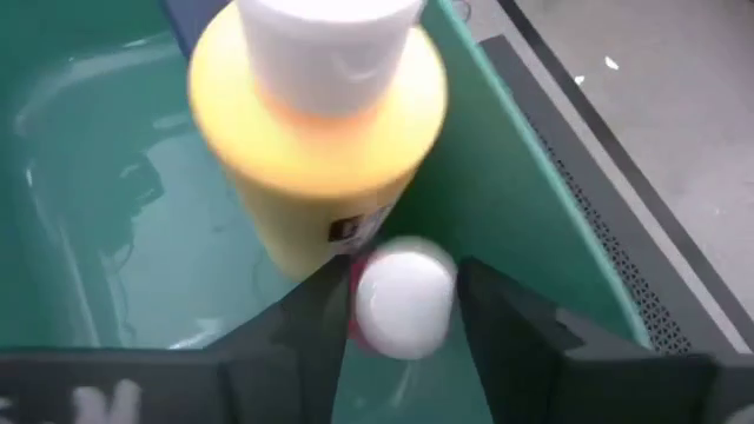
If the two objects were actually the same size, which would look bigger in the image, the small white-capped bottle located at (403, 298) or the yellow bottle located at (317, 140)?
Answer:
the yellow bottle
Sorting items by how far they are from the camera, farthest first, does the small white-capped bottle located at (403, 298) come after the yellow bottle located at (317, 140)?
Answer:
no
